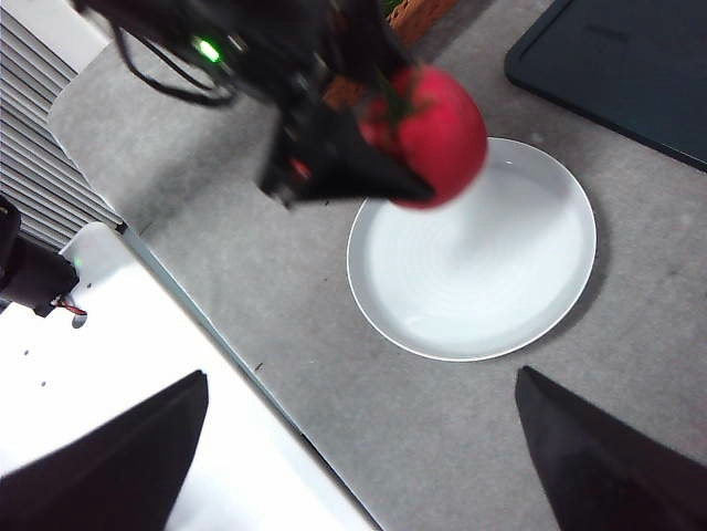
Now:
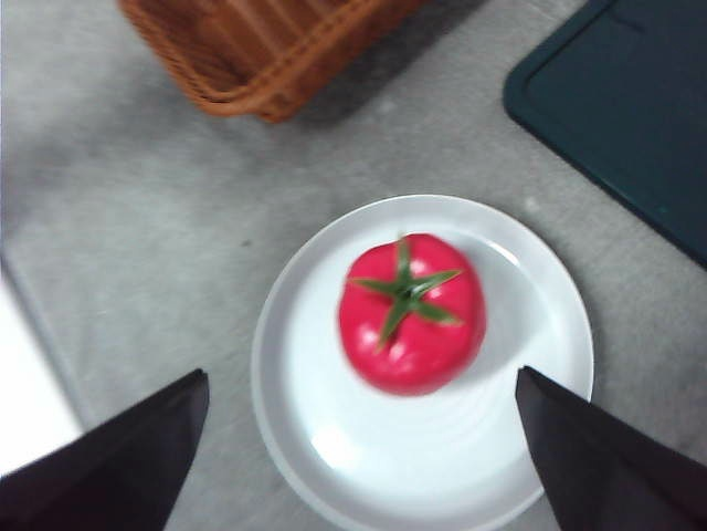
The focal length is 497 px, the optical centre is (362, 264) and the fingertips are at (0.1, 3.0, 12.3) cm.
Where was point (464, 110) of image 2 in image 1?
[477, 84]
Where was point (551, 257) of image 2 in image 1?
[555, 162]
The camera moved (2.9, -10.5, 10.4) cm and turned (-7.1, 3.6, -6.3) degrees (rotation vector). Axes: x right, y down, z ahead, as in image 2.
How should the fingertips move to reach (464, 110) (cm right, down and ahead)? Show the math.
Match in image 1: (477, 84)
Lens distortion: small
With the camera's turn undone = (477, 84) rotated by (7.1, -3.6, 6.3) degrees = (473, 27)
Disparity in y = 27 - 110 = -83 px
Pixels from centre = 27 - 264 = -237 px
Depth = (focal length * move down - pixels from centre * move ahead) / disparity = (497 * (-10.5) - (-237) * 10.4) / (-83) = (-5218.5 - (-2464.8)) / (-83) = -2753.7 / (-83) = 33.2 cm
Right of the camera = (x - centre x) * depth / focal length = (464 - 362) * 33.2 / 497 = 6.8 cm
Down from the camera = (y - centre y) * depth / focal length = (110 - 264) * 33.2 / 497 = -10.3 cm
Offset = (right, down, depth) - fingertips = (6.8, -10.3, 33.2) - (0.1, 3.0, 12.3) = (6.7, -13.3, 20.9) cm
Between the fingers? no
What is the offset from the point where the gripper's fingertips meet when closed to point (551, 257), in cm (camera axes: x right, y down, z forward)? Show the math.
Match in image 1: (555, 162)
Lens distortion: small
With the camera's turn undone = (555, 162) rotated by (7.1, -3.6, 6.3) degrees = (539, 120)
Disparity in y = 120 - 257 = -137 px
Pixels from centre = 120 - 264 = -144 px
Depth = (focal length * move down - pixels from centre * move ahead) / disparity = (497 * (-10.5) - (-144) * 10.4) / (-137) = (-5218.5 - (-1497.6)) / (-137) = -3720.9 / (-137) = 27.2 cm
Right of the camera = (x - centre x) * depth / focal length = (551 - 362) * 27.2 / 497 = 10.3 cm
Down from the camera = (y - centre y) * depth / focal length = (257 - 264) * 27.2 / 497 = -0.4 cm
Offset = (right, down, depth) - fingertips = (10.3, -0.4, 27.2) - (0.1, 3.0, 12.3) = (10.2, -3.4, 14.9) cm
Between the fingers? no
